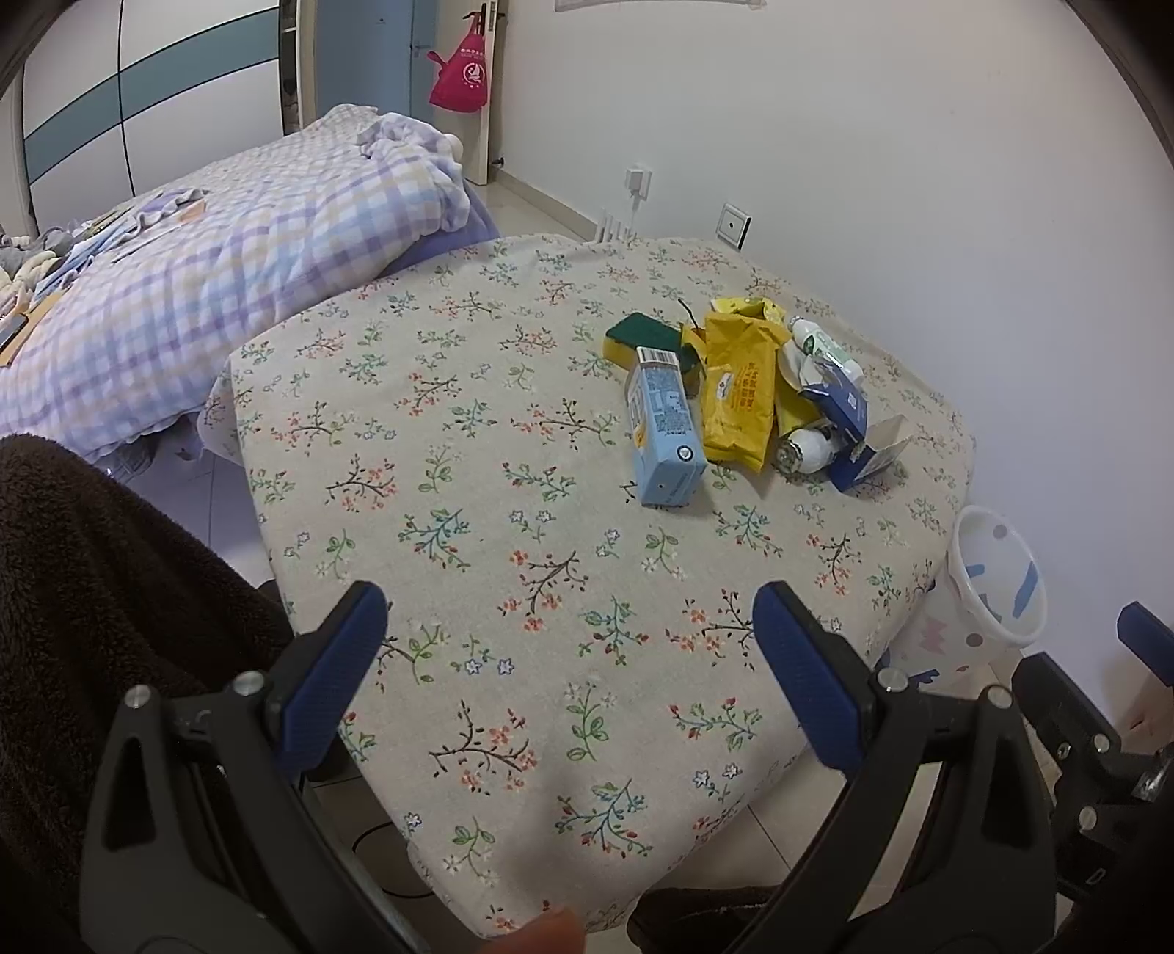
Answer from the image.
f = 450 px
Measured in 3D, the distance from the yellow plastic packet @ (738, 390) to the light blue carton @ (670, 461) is 10.4 centimetres.
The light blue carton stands 5.3 centimetres high.
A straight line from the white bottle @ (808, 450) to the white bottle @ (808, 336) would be 22.4 centimetres long.
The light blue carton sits 27.5 centimetres from the camera.
